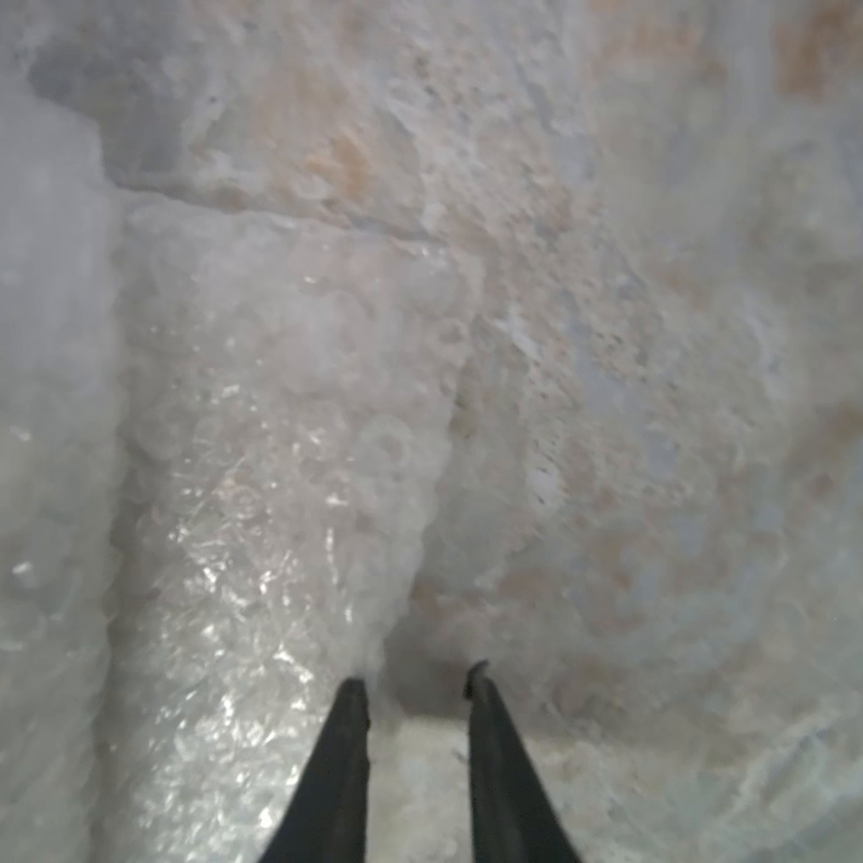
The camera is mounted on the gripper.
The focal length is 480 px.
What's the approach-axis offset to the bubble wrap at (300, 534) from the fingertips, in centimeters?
1.7cm.

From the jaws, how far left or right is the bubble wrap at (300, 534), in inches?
Left: 1.2in.

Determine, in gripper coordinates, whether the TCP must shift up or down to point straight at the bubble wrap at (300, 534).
Up.

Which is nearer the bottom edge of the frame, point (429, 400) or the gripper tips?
The gripper tips.

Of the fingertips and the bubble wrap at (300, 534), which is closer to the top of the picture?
The bubble wrap at (300, 534).

